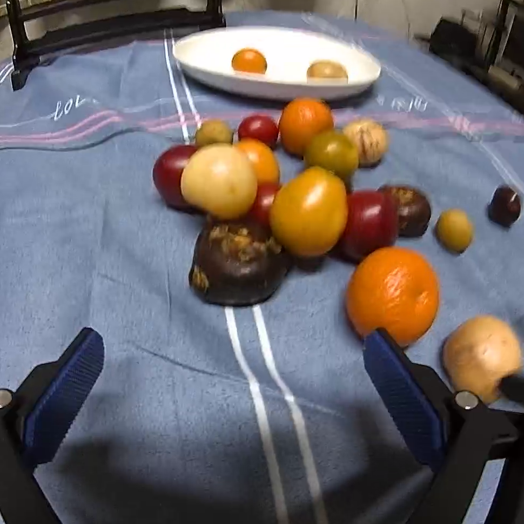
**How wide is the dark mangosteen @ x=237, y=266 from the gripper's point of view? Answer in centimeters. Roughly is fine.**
approximately 5 centimeters

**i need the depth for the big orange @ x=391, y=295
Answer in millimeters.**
approximately 125 millimeters

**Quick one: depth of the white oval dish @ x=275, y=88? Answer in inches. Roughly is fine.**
approximately 11 inches

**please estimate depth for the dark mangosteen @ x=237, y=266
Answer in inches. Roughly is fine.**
approximately 6 inches

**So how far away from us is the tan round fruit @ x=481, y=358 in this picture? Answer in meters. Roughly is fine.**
approximately 0.11 meters

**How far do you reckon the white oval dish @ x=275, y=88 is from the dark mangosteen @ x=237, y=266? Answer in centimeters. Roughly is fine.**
approximately 21 centimeters

